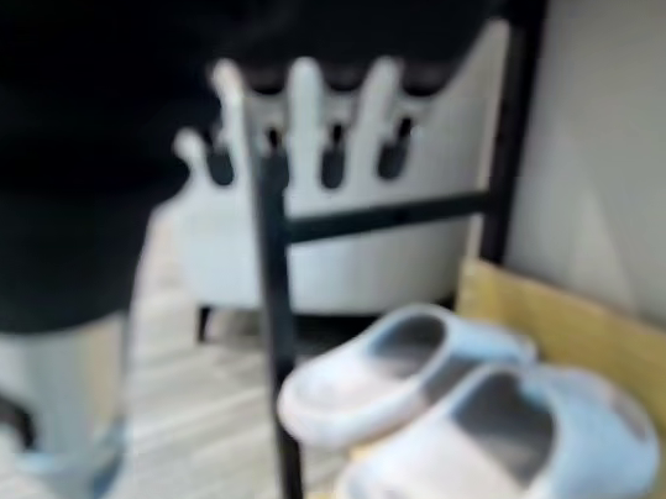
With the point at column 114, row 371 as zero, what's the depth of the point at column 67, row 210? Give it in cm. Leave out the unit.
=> -2.2
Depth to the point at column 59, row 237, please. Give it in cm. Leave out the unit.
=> 6.0
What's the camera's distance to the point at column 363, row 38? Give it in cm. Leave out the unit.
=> 7.3
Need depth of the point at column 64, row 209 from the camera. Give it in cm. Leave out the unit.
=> 5.8
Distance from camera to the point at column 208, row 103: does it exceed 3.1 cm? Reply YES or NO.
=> YES.
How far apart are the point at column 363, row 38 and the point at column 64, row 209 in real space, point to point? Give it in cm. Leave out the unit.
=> 5.9
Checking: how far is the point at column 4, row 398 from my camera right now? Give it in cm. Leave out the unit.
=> 7.1
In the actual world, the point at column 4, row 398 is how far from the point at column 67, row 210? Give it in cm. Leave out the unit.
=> 4.3
